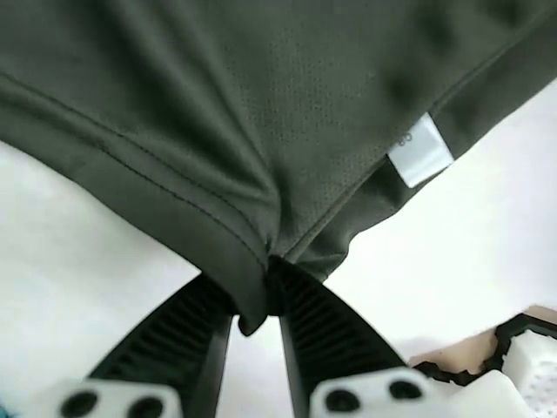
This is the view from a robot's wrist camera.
Looking through the camera, point (54, 66) is about 0.11 m away.
Looking through the camera, point (346, 347) is about 0.09 m away.
Looking through the camera, point (64, 144) is about 0.12 m away.
Looking through the camera, point (207, 29) is about 0.11 m away.
Looking through the camera, point (116, 224) is about 0.15 m away.
Looking through the camera, point (211, 266) is about 0.12 m away.
The distance from the camera to point (541, 64) comes out to 0.12 m.
Taking depth into account, point (116, 224) and point (207, 29) are 0.08 m apart.
